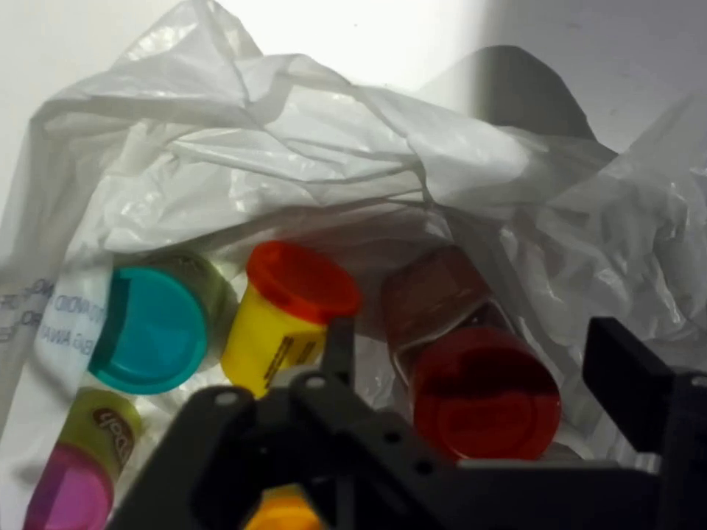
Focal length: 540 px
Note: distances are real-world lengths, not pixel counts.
The distance separating the spot at pixel <688, 453> and the spot at pixel <254, 32> is roughly 21.4 centimetres.
The distance separating the plastic bag near <319, 154> and the spot at pixel <361, 338> is roughly 10.8 centimetres.
The distance separating the spot at pixel <609, 483> and the spot at pixel <660, 296> is roughly 12.5 centimetres.
